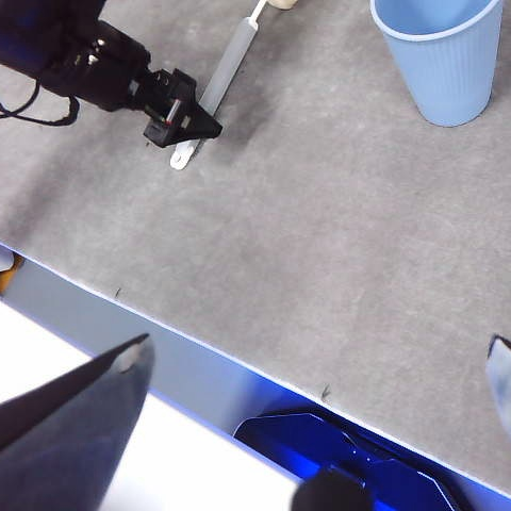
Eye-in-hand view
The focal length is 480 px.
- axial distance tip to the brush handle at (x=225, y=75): 384 millimetres
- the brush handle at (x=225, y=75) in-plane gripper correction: Left 95 millimetres, up 65 millimetres
